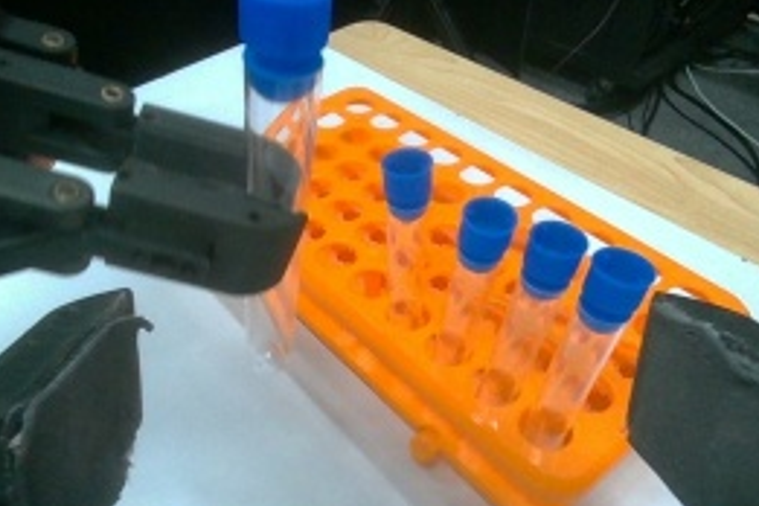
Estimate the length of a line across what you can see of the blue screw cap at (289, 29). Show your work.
Physical size: about 1.5 cm
Edge pixels: (239, 29), (330, 29)
Size in the image = 330 - 239 = 91 px
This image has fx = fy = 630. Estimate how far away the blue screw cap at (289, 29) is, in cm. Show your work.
Depth = focal length * physical size / size in the image = 630 * 1.5 / 91 = 10.4 cm
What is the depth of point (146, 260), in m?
0.130
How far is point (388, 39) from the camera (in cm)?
56.8
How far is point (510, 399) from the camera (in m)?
0.221
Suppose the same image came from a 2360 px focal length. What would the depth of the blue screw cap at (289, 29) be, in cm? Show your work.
Depth = focal length * physical size / size in the image = 2360 * 1.5 / 91 = 38.9 cm
